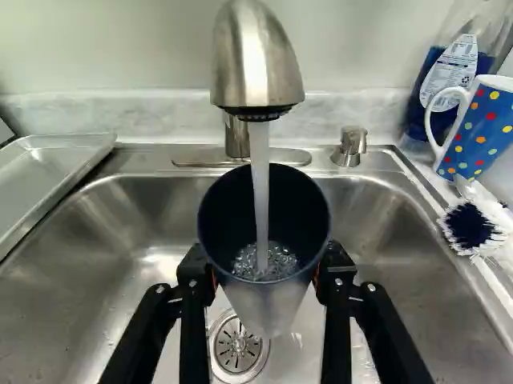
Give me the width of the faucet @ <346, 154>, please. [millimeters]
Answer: 44 millimetres
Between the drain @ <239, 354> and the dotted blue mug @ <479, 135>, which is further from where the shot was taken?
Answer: The drain
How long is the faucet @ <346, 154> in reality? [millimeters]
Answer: 70 millimetres
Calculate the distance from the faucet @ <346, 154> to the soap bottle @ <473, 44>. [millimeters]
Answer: 219 millimetres
